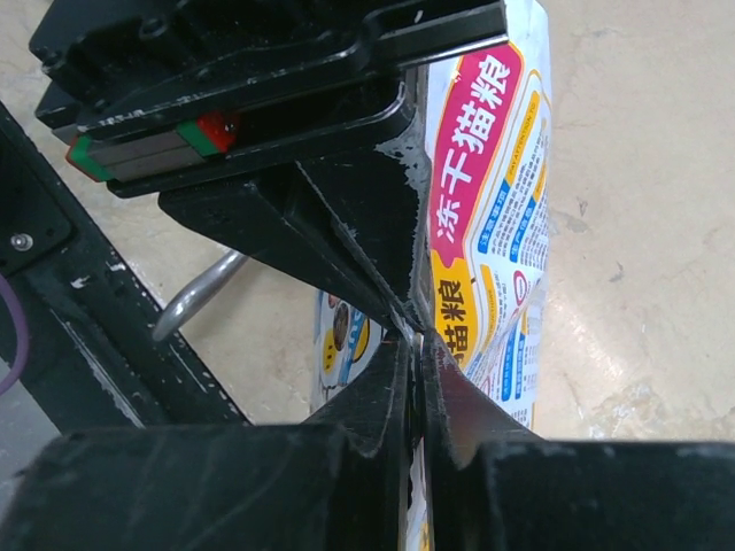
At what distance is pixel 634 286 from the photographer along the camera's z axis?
1.451 ft

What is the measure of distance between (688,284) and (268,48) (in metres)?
0.492

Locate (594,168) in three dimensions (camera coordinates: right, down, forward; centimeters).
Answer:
(21.4, -10.1, 45.0)

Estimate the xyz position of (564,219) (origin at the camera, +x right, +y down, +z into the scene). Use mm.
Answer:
(182, -51, 444)

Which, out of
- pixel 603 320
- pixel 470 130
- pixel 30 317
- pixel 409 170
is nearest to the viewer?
pixel 409 170

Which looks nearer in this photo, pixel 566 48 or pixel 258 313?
pixel 258 313

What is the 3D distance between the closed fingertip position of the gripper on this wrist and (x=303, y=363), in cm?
28.7

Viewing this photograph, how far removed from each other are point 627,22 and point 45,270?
1.848 ft

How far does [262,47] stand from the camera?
7.6cm

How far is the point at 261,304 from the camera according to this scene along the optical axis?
42.5 cm

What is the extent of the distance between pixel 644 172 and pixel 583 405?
0.229m

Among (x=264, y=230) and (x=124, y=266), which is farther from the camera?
(x=124, y=266)

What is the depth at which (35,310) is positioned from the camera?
0.410m

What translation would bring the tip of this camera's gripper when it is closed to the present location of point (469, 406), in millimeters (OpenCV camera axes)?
(4, -5, -60)

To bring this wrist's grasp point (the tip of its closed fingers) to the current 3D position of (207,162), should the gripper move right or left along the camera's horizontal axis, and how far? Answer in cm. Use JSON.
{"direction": "left", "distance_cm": 4.2}

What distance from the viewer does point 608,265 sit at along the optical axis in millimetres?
443

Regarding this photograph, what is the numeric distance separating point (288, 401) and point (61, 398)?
170 mm

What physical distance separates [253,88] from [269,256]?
0.048 meters

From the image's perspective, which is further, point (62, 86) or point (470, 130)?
point (470, 130)

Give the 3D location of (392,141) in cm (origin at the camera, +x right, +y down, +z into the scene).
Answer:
(0.4, -2.2, 8.3)

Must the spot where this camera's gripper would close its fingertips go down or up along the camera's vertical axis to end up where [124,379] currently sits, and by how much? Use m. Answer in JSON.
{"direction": "down", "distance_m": 0.054}

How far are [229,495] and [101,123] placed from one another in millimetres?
76

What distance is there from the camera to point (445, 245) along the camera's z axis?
187 mm

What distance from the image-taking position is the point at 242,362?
16.55 inches

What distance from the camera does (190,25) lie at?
3.15 inches

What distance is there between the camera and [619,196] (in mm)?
449

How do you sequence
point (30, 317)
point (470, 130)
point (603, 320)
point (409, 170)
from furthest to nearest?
1. point (603, 320)
2. point (30, 317)
3. point (470, 130)
4. point (409, 170)
